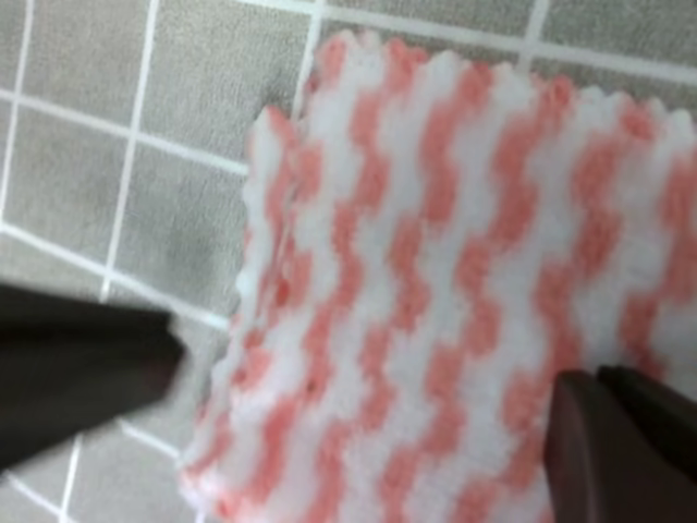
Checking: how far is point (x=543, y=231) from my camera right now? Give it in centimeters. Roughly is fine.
About 12 centimeters
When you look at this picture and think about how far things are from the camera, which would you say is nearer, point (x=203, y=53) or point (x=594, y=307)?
Point (x=594, y=307)
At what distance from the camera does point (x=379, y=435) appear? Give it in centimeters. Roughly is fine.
About 14 centimeters
